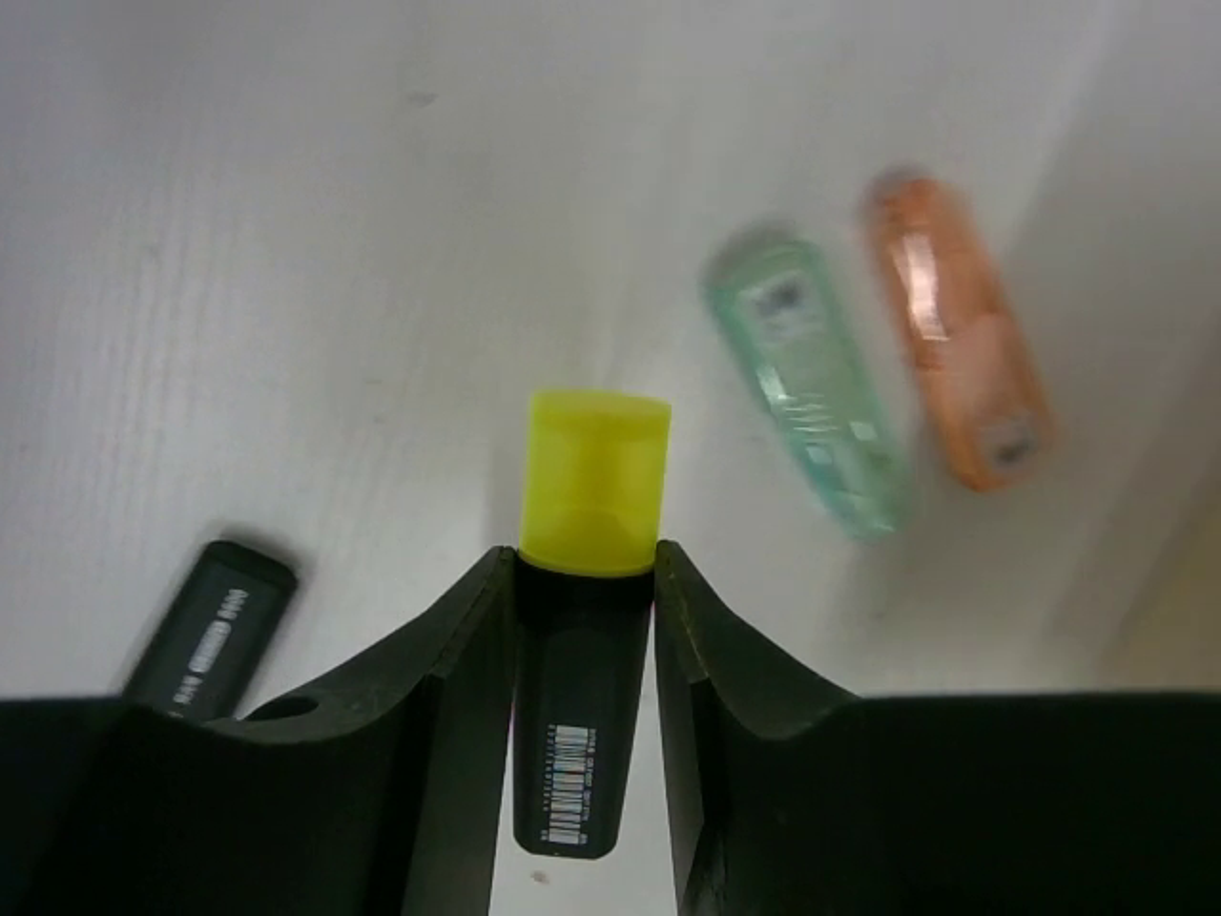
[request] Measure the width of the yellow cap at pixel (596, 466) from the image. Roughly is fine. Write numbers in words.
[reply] Twenty-four millimetres.
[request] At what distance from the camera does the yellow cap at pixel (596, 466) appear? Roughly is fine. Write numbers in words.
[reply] One hundred thirty millimetres.
